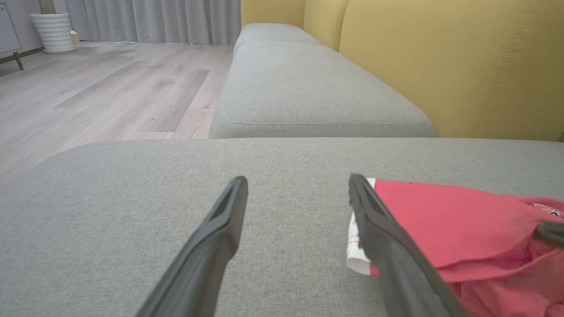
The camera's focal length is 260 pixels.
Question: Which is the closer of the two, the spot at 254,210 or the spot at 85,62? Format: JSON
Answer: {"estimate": "spot at 254,210"}

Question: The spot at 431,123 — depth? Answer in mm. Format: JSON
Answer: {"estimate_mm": 653}

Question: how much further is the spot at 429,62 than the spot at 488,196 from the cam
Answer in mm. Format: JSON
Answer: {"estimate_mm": 506}

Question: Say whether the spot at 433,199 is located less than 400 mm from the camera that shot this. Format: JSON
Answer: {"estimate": true}

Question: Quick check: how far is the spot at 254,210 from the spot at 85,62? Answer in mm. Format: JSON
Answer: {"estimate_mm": 2901}

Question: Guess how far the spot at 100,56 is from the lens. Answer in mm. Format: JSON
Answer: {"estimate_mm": 2596}

